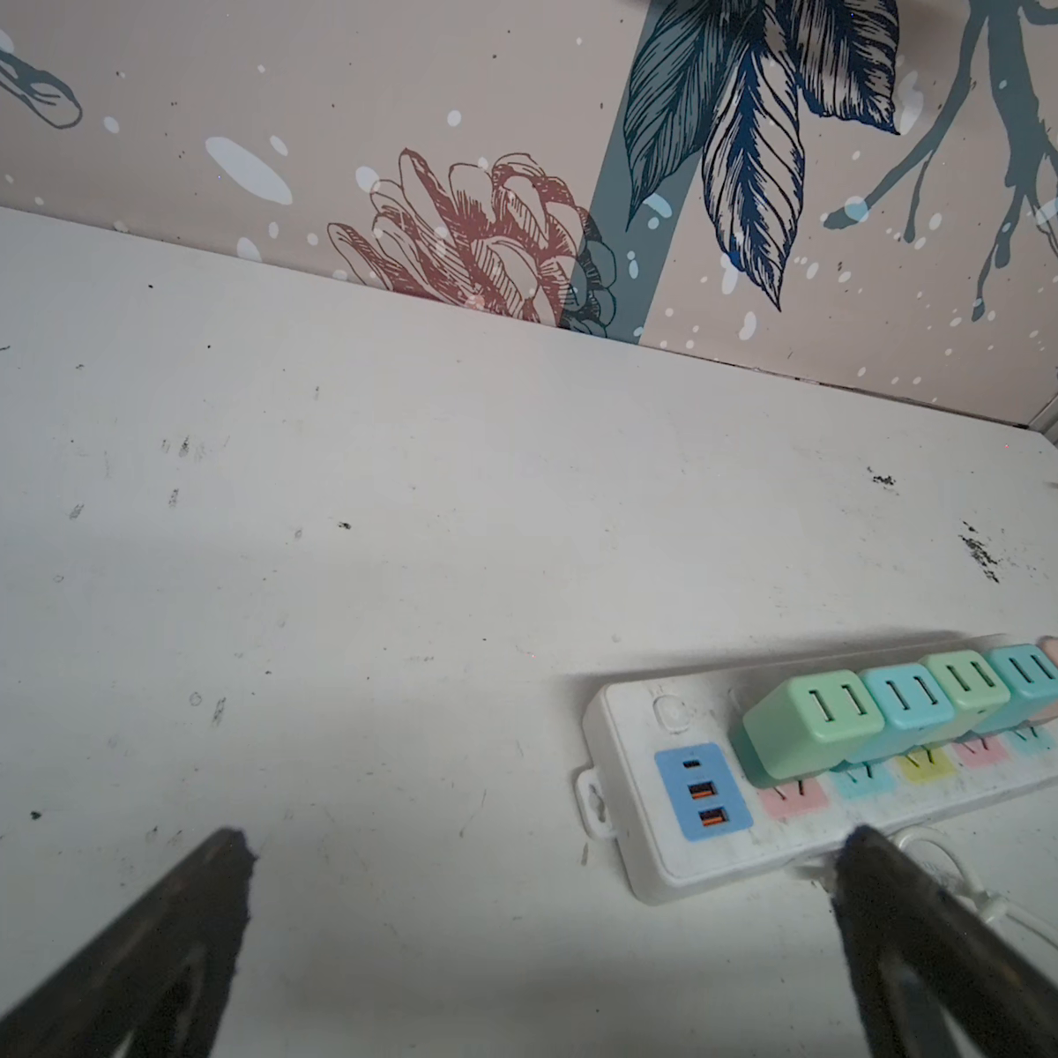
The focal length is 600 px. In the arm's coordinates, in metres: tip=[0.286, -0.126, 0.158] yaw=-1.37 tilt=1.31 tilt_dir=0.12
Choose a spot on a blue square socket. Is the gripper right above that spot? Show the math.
Blue square socket: pixel (1022, 663)
Where the gripper would land: (400, 1040)
Gap right in the picture ≈ 0.264 m
Gap up in the picture ≈ 0.128 m
Picture right, in the arm's axes = (cos(yaw), sin(yaw)) = (cos(-1.37), sin(-1.37)) = (0.199, -0.980)
Picture up, in the arm's axes = (-sin(yaw), cos(yaw)) = (0.980, 0.199)
Move = gap right · picture right + gap up · picture up = 0.264 · (0.199, -0.980) + 0.128 · (0.980, 0.199) = (0.178, -0.233) m
Goal = tip + move = (0.286, -0.126) + (0.178, -0.233) = (0.464, -0.359) m
Length of the move = √(0.178² + (-0.233)²) = 0.293 m
Lined up (within 0.02 m)? 0.293 ≥ 0.02, so no
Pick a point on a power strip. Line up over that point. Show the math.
Power strip: pixel (658, 725)
Where the gripper would land: (400, 1040)
Gap right in the picture ≈ 0.090 m
Gap up in the picture ≈ 0.098 m
Picture right, in the arm's axes = (cos(yaw), sin(yaw)) = (cos(-1.37), sin(-1.37)) = (0.199, -0.980)
Picture up, in the arm's axes = (-sin(yaw), cos(yaw)) = (0.980, 0.199)
Move = gap right · picture right + gap up · picture up = 0.090 · (0.199, -0.980) + 0.098 · (0.980, 0.199) = (0.114, -0.069) m
Goal = tip + move = (0.286, -0.126) + (0.114, -0.069) = (0.400, -0.195) m
Length of the move = √(0.114² + (-0.069)²) = 0.133 m
Lined up before moving (within 0.02 m)? 0.133 ≥ 0.02, so no
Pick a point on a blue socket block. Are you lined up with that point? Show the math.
Blue socket block: pixel (711, 809)
Where the gripper would land: (400, 1040)
Gap right in the picture ≈ 0.109 m
Gap up in the picture ≈ 0.067 m
Picture right, in the arm's axes = (cos(yaw), sin(yaw)) = (cos(-1.37), sin(-1.37)) = (0.199, -0.980)
Picture up, in the arm's axes = (-sin(yaw), cos(yaw)) = (0.980, 0.199)
Move = gap right · picture right + gap up · picture up = 0.109 · (0.199, -0.980) + 0.067 · (0.980, 0.199) = (0.087, -0.093) m
Goal = tip + move = (0.286, -0.126) + (0.087, -0.093) = (0.373, -0.219) m
Length of the move = √(0.087² + (-0.093)²) = 0.127 m
Lined up (within 0.02 m)? 0.127 ≥ 0.02, so no
